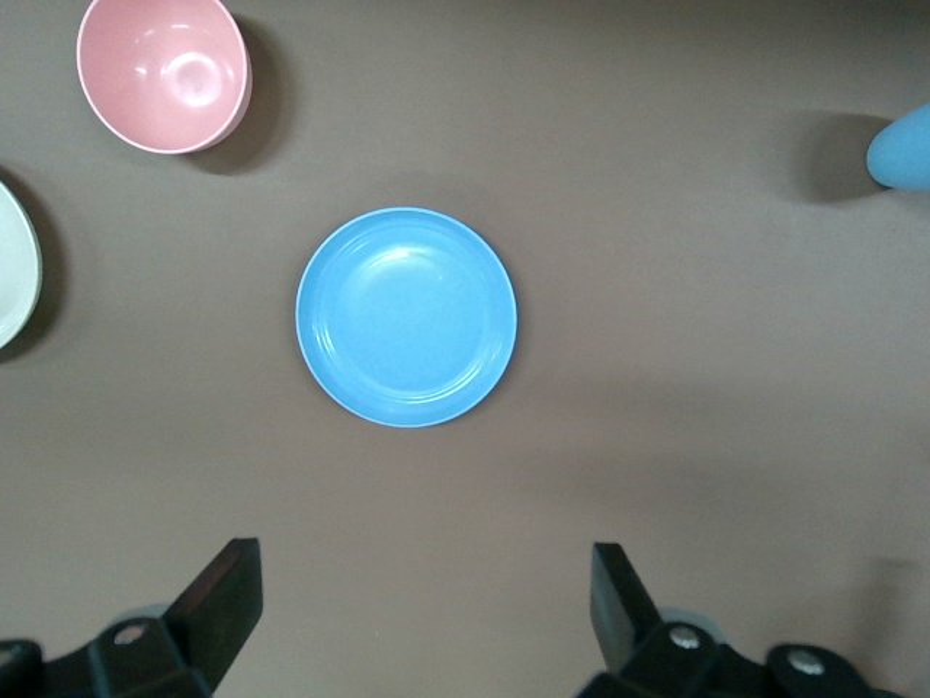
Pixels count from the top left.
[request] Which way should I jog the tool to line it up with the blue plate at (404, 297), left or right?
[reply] left
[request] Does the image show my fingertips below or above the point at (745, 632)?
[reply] above
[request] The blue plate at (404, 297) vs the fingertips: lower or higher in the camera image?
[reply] higher
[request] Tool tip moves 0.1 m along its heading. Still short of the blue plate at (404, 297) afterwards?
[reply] yes
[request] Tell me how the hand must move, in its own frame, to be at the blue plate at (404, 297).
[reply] left: 0.045 m, up: 0.068 m, forward: 0.368 m
